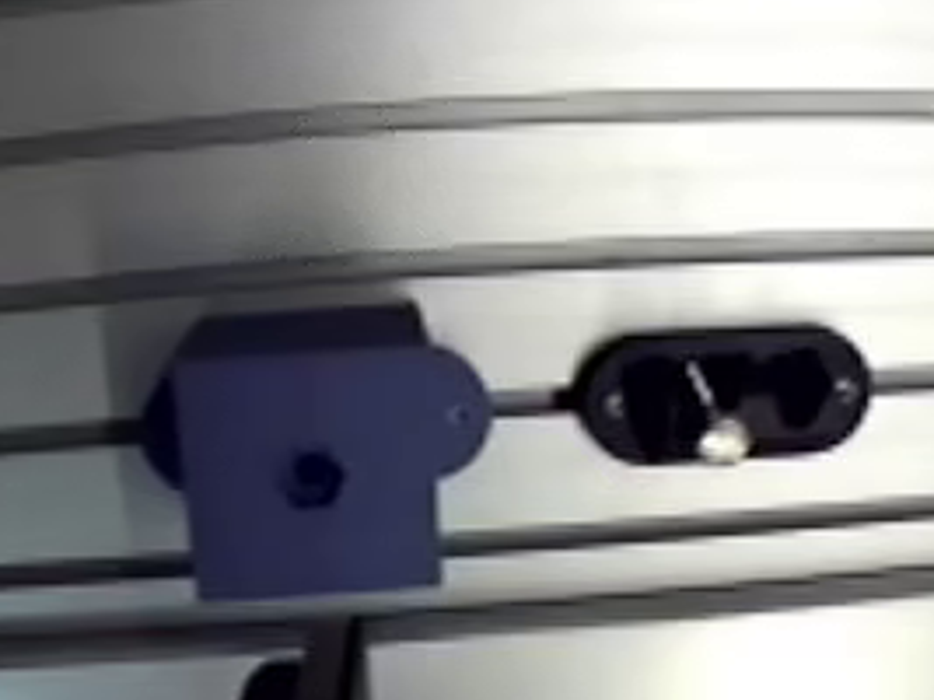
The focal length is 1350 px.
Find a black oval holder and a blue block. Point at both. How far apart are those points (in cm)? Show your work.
Black oval holder: at (725, 397), depth ≈ 43.6 cm
Blue block: at (309, 456), depth ≈ 39.8 cm
Difference in the image plane ≈ 13.3 cm
Depth difference = 43.6 - 39.8 = 3.8 cm
Distance = sqrt(difference in the image plane^2 + depth difference^2) = sqrt(13.3^2 + 3.8^2) = 13.8 cm
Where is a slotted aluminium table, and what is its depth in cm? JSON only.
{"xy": [383, 33], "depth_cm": 42.1}
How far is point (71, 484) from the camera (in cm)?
45.9
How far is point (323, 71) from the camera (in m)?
0.424
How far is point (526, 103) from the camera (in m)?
0.440
